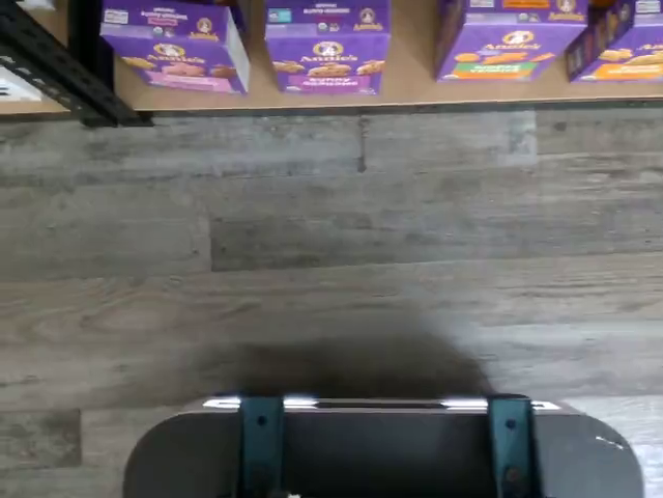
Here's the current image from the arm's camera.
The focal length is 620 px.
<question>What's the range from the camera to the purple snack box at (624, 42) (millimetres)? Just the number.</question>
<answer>735</answer>
